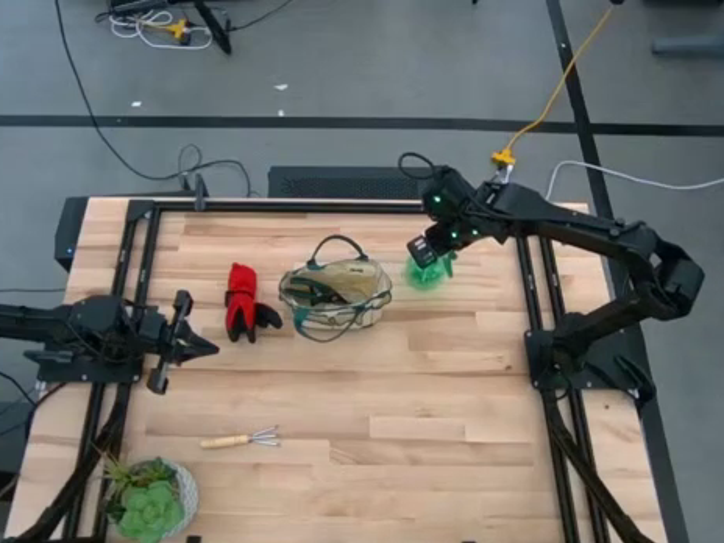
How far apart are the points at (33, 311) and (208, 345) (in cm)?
31.5
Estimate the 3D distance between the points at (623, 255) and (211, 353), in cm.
65.2
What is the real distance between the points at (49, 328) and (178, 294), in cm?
22.7
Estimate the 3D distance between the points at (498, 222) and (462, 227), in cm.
9.7
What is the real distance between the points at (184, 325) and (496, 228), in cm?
53.8
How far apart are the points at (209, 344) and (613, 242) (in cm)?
64.5
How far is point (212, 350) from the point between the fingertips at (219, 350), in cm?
1.2
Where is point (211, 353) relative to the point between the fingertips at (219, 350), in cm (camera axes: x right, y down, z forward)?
-1.2, 0.4, -0.7
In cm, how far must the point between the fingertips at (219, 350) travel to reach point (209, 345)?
1.8
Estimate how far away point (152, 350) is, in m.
0.836
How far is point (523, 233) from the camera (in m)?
0.755
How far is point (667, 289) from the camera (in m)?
0.667
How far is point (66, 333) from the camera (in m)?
0.848
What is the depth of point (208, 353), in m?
0.861
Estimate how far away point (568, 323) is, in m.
0.901
